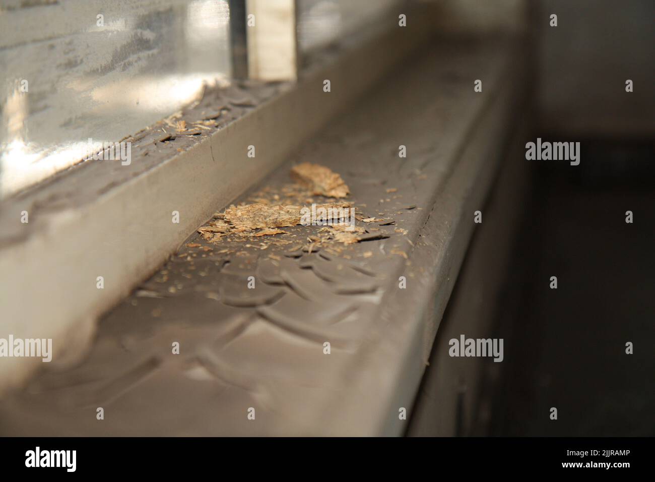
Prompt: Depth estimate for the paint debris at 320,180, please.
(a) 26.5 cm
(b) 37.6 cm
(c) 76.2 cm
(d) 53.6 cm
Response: (b) 37.6 cm

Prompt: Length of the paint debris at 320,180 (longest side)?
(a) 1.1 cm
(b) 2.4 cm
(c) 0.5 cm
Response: (b) 2.4 cm

